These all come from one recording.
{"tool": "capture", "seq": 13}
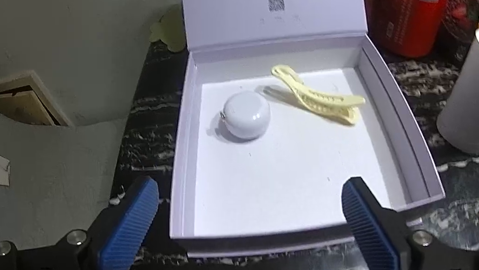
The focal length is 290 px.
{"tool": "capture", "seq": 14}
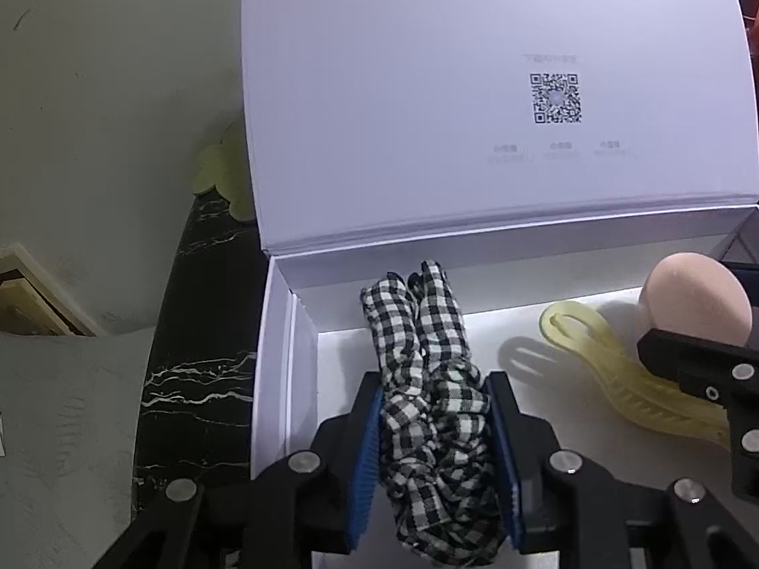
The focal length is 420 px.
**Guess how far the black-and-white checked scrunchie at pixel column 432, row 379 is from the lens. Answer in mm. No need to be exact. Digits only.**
107

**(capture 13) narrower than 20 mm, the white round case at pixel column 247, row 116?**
nope

